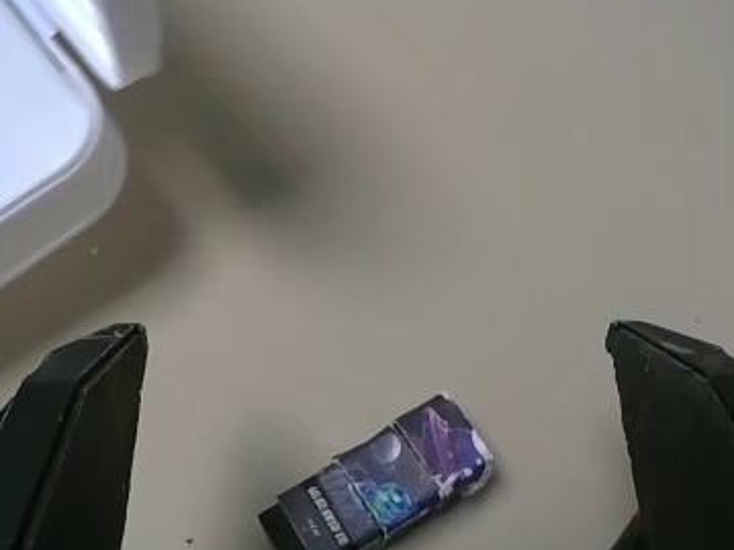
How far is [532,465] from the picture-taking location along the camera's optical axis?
0.518 ft

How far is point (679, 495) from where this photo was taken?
100 millimetres

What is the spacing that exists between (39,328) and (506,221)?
106 millimetres

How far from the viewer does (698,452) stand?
96 mm

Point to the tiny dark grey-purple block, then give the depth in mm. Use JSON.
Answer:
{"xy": [383, 493], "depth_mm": 142}

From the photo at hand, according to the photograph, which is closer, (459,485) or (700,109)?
(459,485)

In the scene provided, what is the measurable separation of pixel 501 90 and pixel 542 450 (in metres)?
0.091

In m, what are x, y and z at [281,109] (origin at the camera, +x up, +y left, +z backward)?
(0.041, 0.022, -0.202)

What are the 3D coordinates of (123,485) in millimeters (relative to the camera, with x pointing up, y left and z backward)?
(-29, 33, -107)

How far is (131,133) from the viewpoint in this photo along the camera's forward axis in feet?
0.653

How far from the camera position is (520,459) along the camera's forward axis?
159 mm

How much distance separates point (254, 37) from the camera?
0.703ft

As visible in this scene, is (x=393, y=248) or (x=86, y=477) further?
(x=393, y=248)

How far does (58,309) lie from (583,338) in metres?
0.114

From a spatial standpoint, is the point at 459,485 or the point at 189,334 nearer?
the point at 459,485

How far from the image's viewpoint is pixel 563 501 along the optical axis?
0.154 m

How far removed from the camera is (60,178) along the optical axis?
16.7 cm
